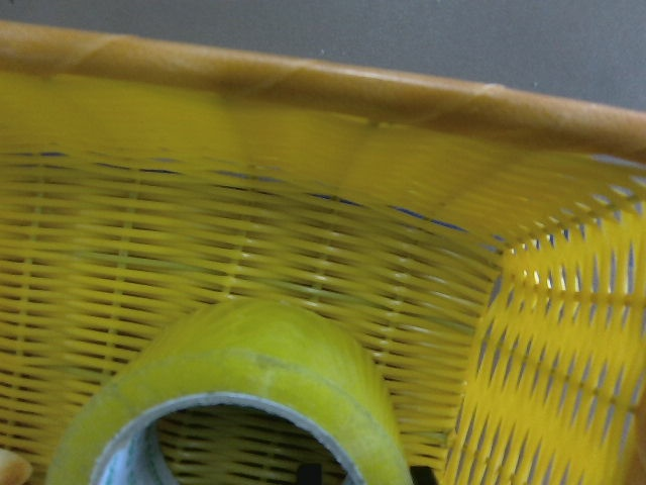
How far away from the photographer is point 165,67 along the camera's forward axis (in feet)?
0.360

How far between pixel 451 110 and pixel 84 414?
4.92 inches

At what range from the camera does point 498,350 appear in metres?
0.165

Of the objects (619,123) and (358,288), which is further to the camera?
(358,288)

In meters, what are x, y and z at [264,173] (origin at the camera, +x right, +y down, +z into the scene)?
(-0.021, -0.023, 0.162)

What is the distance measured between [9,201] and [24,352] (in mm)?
59

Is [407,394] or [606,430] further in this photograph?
[407,394]

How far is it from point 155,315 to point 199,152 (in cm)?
6.5

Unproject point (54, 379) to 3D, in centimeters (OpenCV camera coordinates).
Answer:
(-10.5, 5.4, 18.1)

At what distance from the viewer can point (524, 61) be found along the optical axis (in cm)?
17.1

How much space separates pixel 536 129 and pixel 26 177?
0.564 feet

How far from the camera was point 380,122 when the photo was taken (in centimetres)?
11.7

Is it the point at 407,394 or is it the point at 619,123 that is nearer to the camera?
the point at 619,123

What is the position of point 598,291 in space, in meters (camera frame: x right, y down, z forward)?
(0.080, 0.015, 0.136)

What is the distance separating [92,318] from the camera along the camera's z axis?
0.580 ft

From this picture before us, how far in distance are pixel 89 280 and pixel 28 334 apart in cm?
3.4

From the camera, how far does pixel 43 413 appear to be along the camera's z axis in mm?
184

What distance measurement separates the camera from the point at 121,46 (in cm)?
10.8

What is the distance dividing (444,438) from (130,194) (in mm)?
150

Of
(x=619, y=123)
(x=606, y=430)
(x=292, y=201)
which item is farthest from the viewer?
(x=292, y=201)

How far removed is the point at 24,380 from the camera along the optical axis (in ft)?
0.595

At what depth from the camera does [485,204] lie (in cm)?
14.9

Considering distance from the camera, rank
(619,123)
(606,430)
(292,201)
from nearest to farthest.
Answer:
(619,123) → (606,430) → (292,201)
